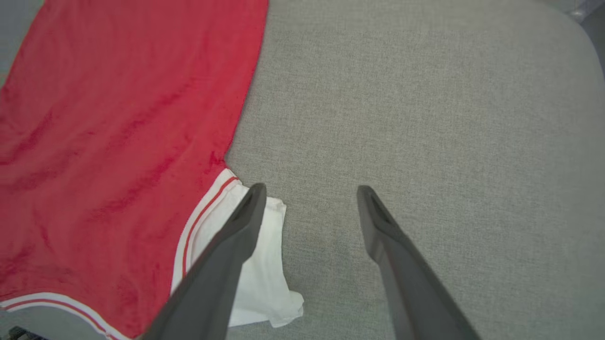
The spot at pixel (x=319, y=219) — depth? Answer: About 20.3 cm.
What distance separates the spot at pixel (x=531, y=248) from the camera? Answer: About 19.3 cm.
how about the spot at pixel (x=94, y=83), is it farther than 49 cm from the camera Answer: No.
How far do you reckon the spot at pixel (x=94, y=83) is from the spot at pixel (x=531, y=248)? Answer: About 45.2 cm.
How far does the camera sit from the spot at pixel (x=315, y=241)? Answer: About 19.9 cm.
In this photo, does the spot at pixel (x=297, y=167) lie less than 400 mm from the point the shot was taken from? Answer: Yes.
